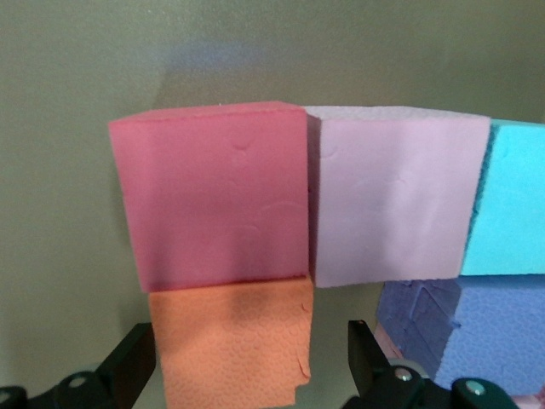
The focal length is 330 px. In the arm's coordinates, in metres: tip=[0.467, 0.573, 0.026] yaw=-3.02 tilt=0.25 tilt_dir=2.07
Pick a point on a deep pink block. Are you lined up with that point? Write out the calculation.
Deep pink block: at (213, 176)
Where the gripper would land: (252, 325)
Offset right in the image ≈ -0.011 m
Offset up in the image ≈ 0.085 m
Image right, in the arm's axes = (cos(yaw), sin(yaw)) = (cos(-3.02), sin(-3.02)) = (-0.993, -0.121)
Image up, in the arm's axes = (-sin(yaw), cos(yaw)) = (0.121, -0.993)
Move = offset right * image right + offset up * image up = -0.011 * (-0.993, -0.121) + 0.085 * (0.121, -0.993) = (0.021, -0.083) m
New position = tip + move = (0.467, 0.573) + (0.021, -0.083) = (0.488, 0.490) m
Length of the move = sqrt(0.021^2 + (-0.083)^2) = 0.086 m
Lined up (within 0.02 m)? 0.086 >= 0.02, so no
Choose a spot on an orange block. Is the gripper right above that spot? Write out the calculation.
Orange block: at (233, 341)
Where the gripper would land: (252, 325)
Offset right in the image ≈ -0.007 m
Offset up in the image ≈ 0.023 m, after correcting for the viewing angle (in raw pixels, the point is below the landing spot)
Image right, in the arm's axes = (cos(yaw), sin(yaw)) = (cos(-3.02), sin(-3.02)) = (-0.993, -0.121)
Image up, in the arm's axes = (-sin(yaw), cos(yaw)) = (0.121, -0.993)
Move = offset right * image right + offset up * image up = -0.007 * (-0.993, -0.121) + 0.023 * (0.121, -0.993) = (0.010, -0.022) m
New position = tip + move = (0.467, 0.573) + (0.010, -0.022) = (0.477, 0.551) m
Length of the move = sqrt(0.010^2 + (-0.022)^2) = 0.024 m
Lined up (within 0.02 m)? 0.024 >= 0.02, so no
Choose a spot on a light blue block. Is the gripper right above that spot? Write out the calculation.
Light blue block: at (506, 240)
Where the gripper would land: (252, 325)
Offset right in the image ≈ 0.099 m
Offset up in the image ≈ 0.055 m
Image right, in the arm's axes = (cos(yaw), sin(yaw)) = (cos(-3.02), sin(-3.02)) = (-0.993, -0.121)
Image up, in the arm's axes = (-sin(yaw), cos(yaw)) = (0.121, -0.993)
Move = offset right * image right + offset up * image up = 0.099 * (-0.993, -0.121) + 0.055 * (0.121, -0.993) = (-0.092, -0.067) m
New position = tip + move = (0.467, 0.573) + (-0.092, -0.067) = (0.375, 0.506) m
Length of the move = sqrt((-0.092)^2 + (-0.067)^2) = 0.114 m
Lined up (within 0.02 m)? 0.114 >= 0.02, so no
